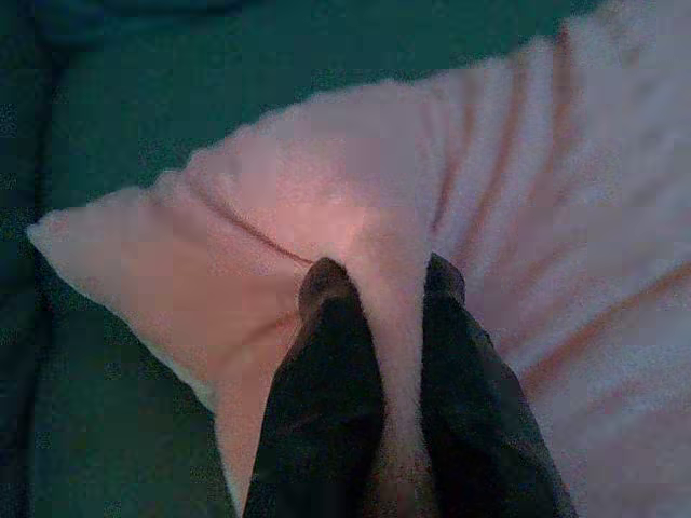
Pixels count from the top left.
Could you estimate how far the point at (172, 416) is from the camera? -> 164 millimetres
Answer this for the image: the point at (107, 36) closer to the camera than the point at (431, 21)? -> no
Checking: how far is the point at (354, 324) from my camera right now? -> 66 millimetres
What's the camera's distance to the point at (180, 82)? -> 331 millimetres
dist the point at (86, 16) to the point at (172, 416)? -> 354 millimetres
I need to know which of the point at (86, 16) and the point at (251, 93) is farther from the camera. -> the point at (86, 16)
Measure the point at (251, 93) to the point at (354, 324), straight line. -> 280 millimetres
